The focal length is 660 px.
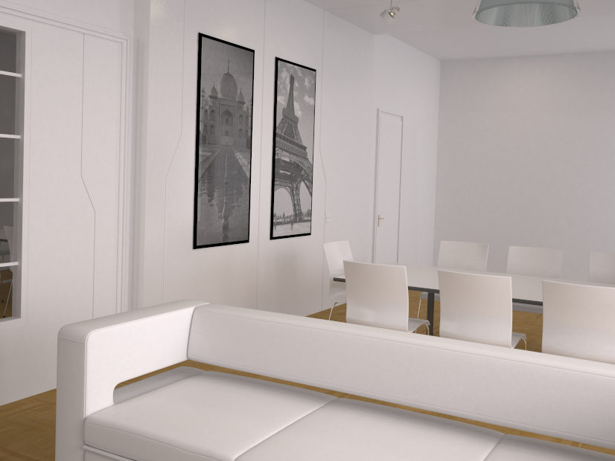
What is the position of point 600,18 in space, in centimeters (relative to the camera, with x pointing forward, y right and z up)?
(765, 347, 252)

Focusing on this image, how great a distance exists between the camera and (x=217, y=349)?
3155mm

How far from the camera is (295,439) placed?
8.22ft

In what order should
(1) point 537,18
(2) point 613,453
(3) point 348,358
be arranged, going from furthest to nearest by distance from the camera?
(2) point 613,453, (1) point 537,18, (3) point 348,358

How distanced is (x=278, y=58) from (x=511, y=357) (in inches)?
179

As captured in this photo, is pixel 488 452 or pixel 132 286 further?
pixel 132 286

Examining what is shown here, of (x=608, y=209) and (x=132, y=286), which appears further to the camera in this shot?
(x=608, y=209)

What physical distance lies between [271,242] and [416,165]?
4.35 m

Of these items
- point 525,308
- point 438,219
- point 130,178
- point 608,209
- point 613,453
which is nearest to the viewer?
point 613,453

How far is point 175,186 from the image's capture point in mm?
5248

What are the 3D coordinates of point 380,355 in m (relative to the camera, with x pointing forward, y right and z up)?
(2.74, 0.30, -0.52)

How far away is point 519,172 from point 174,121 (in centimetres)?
670

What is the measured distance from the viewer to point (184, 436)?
2.51m

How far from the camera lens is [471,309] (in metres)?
4.27

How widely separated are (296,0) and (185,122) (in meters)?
2.13

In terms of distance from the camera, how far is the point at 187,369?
3428mm

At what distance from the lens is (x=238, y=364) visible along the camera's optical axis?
309 cm

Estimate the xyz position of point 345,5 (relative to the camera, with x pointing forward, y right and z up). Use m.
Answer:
(6.84, 0.40, 2.37)

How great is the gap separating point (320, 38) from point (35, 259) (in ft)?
13.1

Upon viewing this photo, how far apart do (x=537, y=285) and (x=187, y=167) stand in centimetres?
293

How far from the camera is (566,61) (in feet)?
32.2

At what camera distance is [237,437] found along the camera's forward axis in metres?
2.51

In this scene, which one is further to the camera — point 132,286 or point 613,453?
point 132,286
